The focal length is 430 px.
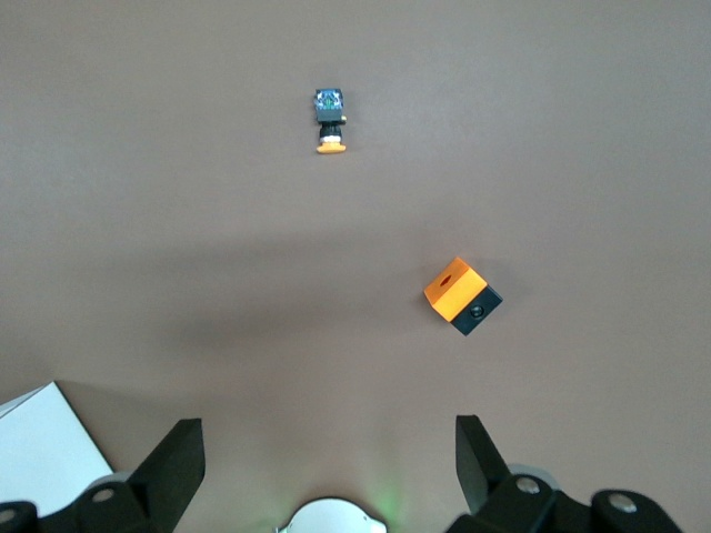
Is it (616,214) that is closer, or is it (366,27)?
(366,27)

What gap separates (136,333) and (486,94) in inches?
24.06

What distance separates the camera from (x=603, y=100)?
57.5cm

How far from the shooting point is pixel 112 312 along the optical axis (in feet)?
2.099

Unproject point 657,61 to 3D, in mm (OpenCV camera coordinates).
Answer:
(396, -274, 564)

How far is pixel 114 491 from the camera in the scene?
114 mm

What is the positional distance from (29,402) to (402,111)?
662 millimetres

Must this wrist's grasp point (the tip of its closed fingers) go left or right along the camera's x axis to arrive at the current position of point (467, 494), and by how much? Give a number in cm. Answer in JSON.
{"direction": "right", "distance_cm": 4.5}

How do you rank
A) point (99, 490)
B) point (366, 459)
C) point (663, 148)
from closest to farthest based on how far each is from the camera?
point (99, 490) → point (663, 148) → point (366, 459)

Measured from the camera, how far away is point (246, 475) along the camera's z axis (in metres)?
0.709

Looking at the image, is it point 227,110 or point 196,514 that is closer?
point 227,110

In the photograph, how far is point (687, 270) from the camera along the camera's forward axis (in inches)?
24.83

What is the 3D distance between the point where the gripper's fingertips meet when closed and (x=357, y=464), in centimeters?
60.4

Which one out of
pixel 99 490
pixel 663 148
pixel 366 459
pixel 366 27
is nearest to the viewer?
pixel 99 490

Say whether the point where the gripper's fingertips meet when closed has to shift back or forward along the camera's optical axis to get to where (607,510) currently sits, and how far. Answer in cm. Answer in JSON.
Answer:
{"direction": "back", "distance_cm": 6.9}

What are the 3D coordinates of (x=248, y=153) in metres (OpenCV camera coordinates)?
(-0.151, -0.157, 0.589)

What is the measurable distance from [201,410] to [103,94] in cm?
47.9

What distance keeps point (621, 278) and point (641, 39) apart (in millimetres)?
324

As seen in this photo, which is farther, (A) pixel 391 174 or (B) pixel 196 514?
(B) pixel 196 514

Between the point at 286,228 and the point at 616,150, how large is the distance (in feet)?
1.549

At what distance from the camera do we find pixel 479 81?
568 mm

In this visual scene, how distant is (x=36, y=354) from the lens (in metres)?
0.654

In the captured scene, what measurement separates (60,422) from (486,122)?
29.77 inches

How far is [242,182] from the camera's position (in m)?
0.597

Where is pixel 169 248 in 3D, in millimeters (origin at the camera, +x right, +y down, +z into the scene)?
(-272, -29, 618)

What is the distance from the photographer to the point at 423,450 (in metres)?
0.700

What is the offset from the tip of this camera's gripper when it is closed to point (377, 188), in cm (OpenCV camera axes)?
(3.7, -17.1, 43.7)
